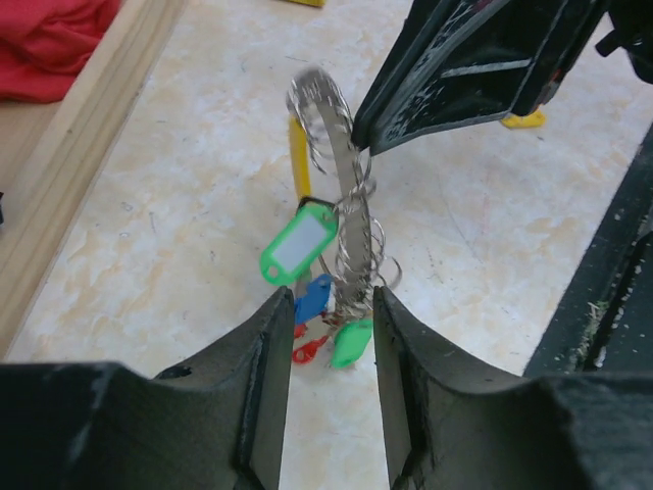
how wide would u say the green tag at <311, 230> is
0.8 inches
What's the end-to-end length of the green tag at <311, 230>?
(A) 1.9 inches (B) 2.9 inches
(A)
the depth at the green tag at <311, 230>?
(A) 7.4 inches (B) 16.0 inches
(A)
